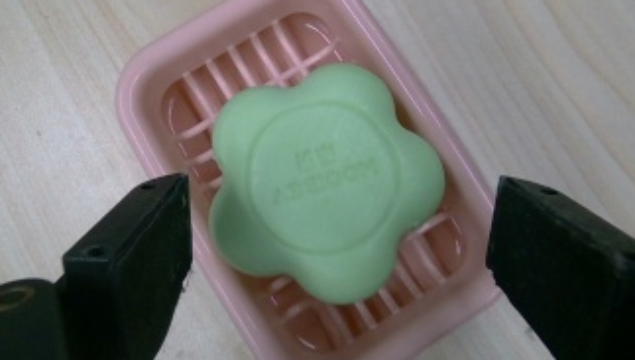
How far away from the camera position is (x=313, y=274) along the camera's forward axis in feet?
0.36

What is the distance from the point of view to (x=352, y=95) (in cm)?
11.1

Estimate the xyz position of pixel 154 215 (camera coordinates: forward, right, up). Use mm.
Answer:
(76, -29, -6)

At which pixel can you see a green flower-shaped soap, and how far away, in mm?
(329, 180), 109 mm

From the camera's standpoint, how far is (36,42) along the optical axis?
0.529 ft

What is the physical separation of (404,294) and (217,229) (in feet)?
0.22

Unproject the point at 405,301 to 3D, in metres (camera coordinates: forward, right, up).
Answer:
(0.142, 0.029, -0.040)

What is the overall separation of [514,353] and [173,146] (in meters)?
0.14

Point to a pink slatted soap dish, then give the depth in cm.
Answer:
(148, 91), 13.1 cm

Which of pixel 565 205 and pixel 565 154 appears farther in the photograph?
pixel 565 154

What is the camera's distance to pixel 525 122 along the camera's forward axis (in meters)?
0.17

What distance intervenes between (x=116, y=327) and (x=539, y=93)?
0.543ft

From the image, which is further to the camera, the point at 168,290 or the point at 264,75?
the point at 264,75

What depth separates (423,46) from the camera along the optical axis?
16.7 centimetres

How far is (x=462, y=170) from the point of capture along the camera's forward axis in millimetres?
133

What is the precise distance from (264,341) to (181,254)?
0.05m

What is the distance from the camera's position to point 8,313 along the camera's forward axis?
5.7 centimetres

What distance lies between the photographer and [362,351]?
0.13 metres

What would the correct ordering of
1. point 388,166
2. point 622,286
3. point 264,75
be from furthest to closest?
point 264,75, point 388,166, point 622,286
